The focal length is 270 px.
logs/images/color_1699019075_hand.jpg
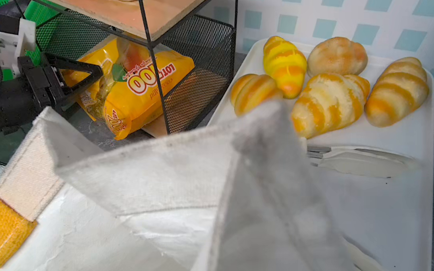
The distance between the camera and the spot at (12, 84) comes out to 28.8 centimetres.
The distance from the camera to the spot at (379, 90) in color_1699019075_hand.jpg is 40.0 centimetres.
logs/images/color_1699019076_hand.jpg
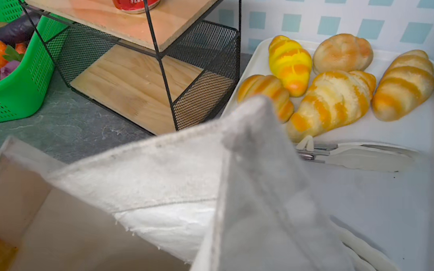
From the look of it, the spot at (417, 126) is 38.8 centimetres from the camera.
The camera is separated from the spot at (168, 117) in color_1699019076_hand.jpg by 42.4 centimetres.
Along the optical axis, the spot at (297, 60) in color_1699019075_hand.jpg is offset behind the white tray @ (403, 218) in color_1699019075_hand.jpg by 12.1 centimetres.
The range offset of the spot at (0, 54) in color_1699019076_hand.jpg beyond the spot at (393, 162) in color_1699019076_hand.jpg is 17.0 centimetres.
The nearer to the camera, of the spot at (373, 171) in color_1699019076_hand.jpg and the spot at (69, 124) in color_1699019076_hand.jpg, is the spot at (373, 171) in color_1699019076_hand.jpg.
